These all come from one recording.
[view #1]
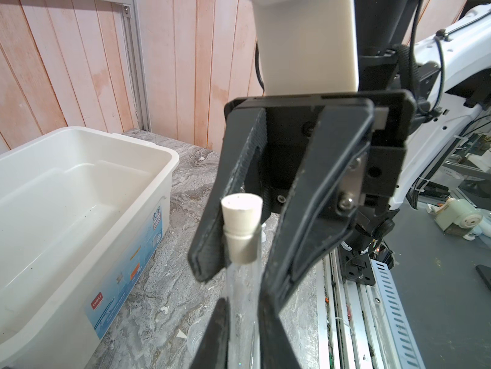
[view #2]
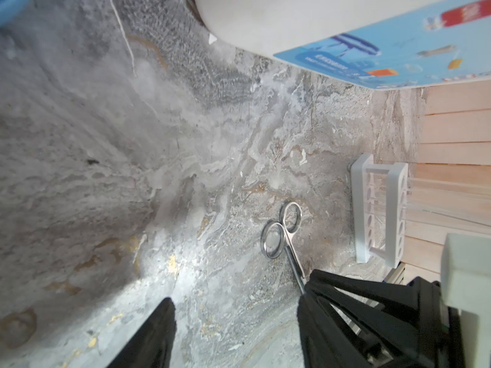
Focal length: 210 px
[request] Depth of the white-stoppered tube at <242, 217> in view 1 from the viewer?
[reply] 2.9 in
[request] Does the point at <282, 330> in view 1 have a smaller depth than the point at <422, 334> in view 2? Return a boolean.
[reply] True
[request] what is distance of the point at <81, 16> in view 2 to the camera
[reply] 3.1 in
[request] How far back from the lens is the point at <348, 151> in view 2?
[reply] 10.1 in
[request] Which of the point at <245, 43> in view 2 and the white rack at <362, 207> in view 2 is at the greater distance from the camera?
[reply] The white rack at <362, 207> in view 2
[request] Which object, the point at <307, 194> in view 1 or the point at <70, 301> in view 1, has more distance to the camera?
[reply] The point at <70, 301> in view 1
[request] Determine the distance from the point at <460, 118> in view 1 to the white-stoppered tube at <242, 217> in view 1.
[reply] 16.9 in
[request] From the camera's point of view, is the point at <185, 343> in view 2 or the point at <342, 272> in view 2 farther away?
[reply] The point at <342, 272> in view 2
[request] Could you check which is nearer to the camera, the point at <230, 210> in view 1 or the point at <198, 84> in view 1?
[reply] The point at <230, 210> in view 1
